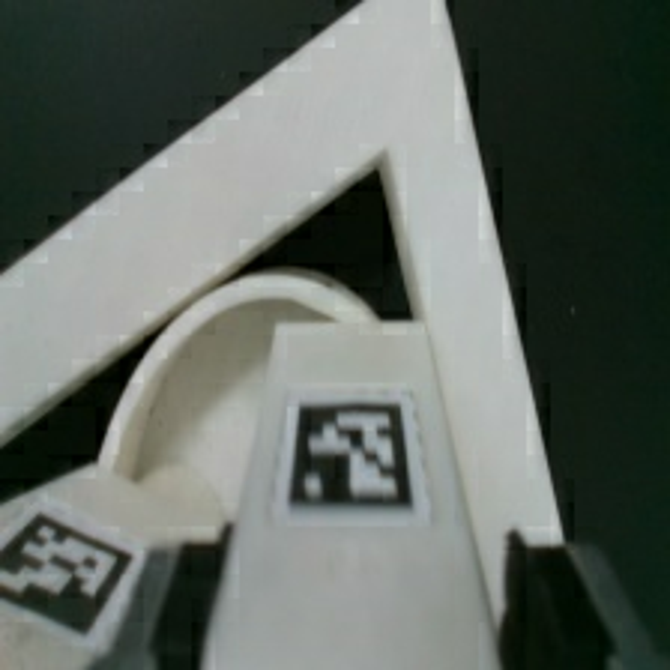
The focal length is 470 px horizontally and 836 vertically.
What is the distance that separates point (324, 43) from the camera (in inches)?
4.48

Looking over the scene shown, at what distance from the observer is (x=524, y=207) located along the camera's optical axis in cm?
14.3

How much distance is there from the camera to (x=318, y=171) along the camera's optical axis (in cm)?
11.5

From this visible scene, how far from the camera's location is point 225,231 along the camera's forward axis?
0.380 ft

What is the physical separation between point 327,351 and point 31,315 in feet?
0.253

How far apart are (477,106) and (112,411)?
12.3 cm

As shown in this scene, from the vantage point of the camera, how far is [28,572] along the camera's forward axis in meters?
0.092

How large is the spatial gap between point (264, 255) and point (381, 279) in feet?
0.116

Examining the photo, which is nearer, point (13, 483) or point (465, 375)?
point (465, 375)

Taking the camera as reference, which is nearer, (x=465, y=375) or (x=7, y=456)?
(x=465, y=375)

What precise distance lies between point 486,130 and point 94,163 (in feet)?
0.386

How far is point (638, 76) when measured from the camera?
0.142 m

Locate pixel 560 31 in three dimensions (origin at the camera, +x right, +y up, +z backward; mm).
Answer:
(66, 50, -141)

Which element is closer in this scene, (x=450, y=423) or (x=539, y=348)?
(x=450, y=423)

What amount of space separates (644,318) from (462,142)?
0.244 ft

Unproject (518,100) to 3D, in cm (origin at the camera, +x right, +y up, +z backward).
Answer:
(5.4, 3.9, -14.2)

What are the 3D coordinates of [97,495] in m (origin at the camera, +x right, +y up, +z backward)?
(-0.050, -0.019, -0.097)

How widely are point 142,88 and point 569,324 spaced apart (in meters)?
0.135

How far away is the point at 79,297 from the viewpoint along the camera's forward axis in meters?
0.116

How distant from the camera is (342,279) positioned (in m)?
0.143

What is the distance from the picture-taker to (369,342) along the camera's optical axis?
0.311 feet
